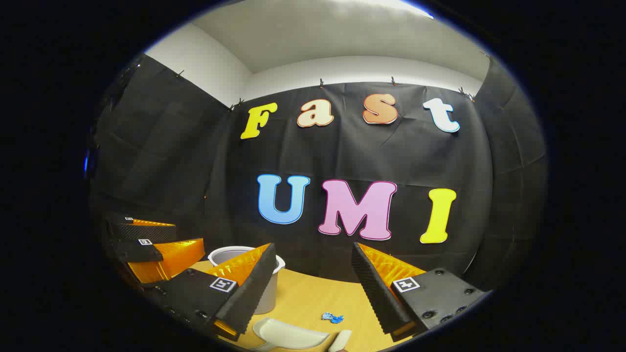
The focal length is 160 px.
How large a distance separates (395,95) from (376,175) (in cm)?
77.7

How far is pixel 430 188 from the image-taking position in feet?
2.33

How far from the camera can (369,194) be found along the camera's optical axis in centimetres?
83.7

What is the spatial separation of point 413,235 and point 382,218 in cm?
22.9

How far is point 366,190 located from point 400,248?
436mm

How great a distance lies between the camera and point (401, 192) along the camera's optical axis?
773mm

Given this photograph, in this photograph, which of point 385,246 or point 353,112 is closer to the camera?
point 385,246

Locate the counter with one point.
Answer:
(313, 298)

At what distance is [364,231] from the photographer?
80.0 centimetres

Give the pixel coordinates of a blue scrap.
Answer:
(332,318)

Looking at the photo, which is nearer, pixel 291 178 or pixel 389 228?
pixel 389 228

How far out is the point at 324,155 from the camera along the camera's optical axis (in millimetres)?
1013

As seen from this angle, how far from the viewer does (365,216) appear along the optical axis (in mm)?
823

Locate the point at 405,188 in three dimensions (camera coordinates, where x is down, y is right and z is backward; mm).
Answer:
(58, 511, -768)

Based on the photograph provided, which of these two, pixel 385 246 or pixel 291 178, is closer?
pixel 385 246

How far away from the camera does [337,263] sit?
822 mm

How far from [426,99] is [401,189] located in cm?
87.8

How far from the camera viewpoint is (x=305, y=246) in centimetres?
91.7

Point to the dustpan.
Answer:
[288,334]

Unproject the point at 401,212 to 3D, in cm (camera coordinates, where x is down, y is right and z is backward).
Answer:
(20.3, 47.8, -74.9)
